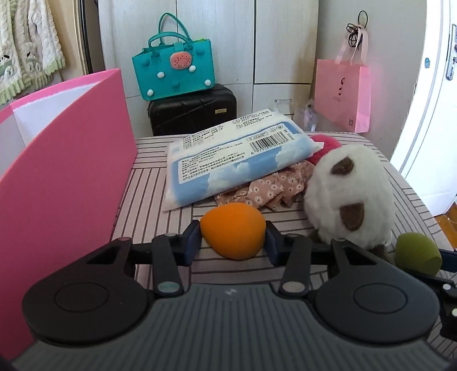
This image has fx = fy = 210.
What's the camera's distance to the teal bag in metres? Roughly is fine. 0.69
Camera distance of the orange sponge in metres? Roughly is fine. 0.13
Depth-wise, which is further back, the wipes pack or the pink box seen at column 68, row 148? wipes pack
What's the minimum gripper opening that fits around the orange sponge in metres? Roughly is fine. 0.04
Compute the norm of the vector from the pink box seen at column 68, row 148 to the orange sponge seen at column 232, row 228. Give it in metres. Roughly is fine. 0.12
